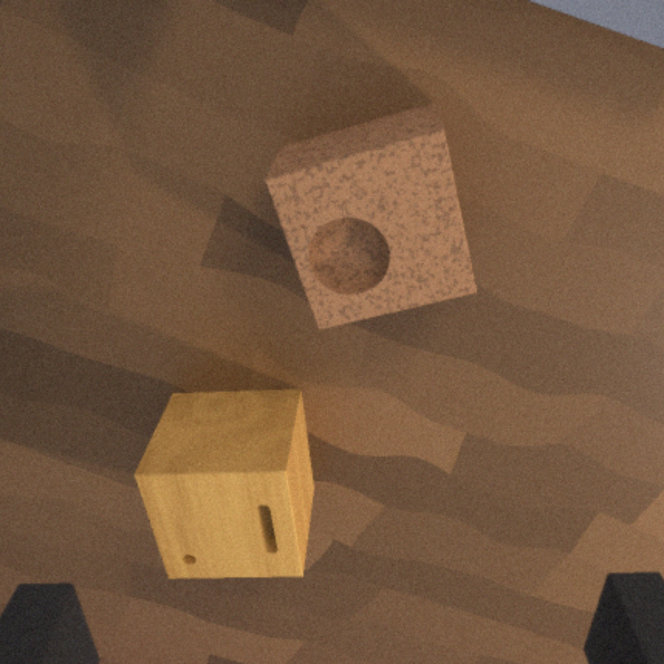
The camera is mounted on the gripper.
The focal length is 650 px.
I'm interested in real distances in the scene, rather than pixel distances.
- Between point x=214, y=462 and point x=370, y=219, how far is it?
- 13.0 cm.
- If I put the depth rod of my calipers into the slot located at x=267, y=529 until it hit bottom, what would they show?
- 1.1 cm.
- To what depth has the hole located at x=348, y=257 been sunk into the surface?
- 0.9 cm.
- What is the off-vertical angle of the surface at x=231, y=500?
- 90°.
